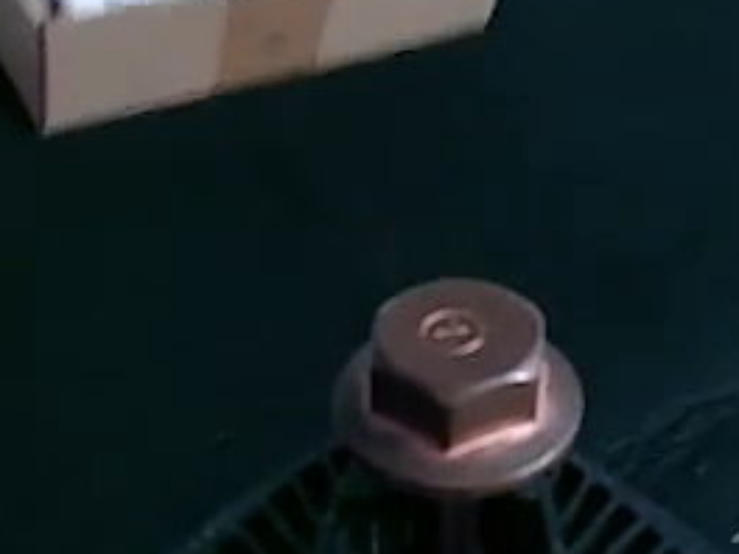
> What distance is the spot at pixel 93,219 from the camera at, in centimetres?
41.7cm
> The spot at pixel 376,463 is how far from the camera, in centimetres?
11.8cm
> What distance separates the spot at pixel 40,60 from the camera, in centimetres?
41.2cm
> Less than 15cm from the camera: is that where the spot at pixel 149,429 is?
no
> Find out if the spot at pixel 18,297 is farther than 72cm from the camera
no
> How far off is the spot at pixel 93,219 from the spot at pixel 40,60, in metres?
0.051m
